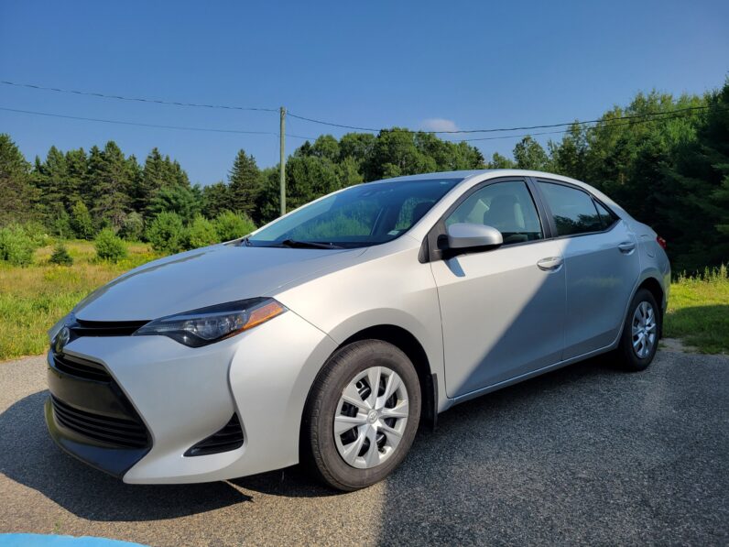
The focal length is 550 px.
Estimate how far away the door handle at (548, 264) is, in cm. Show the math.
Opposite edges: (536, 265), (562, 262)
True size ≈ 14.4 cm
Size in pixels = sqrt((562 - 536)^2 + (265 - 262)^2) = 26 px
Depth = focal length * true size / size in pixels = 550 * 14.4 / 26 = 304.6 cm
